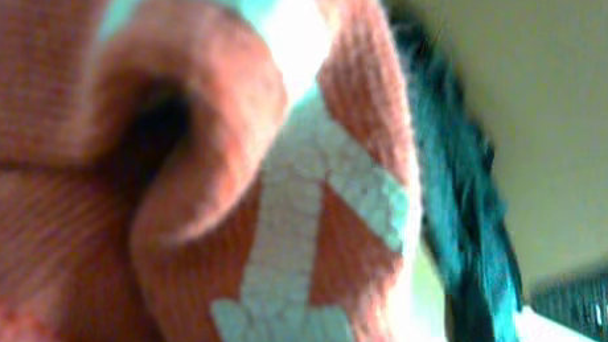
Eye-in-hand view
In the depth comparison of point (459,309) and point (542,87), the closer one is point (459,309).
Point (543,64) has a depth from the camera of 78.6cm.
The real-world distance between point (542,87) and point (586,85) is approximately 6.7cm.
From where the picture was taken, point (469,186) is about 75.5cm away.
The segment joining point (543,64) and point (598,135) has a length of 15.4cm.
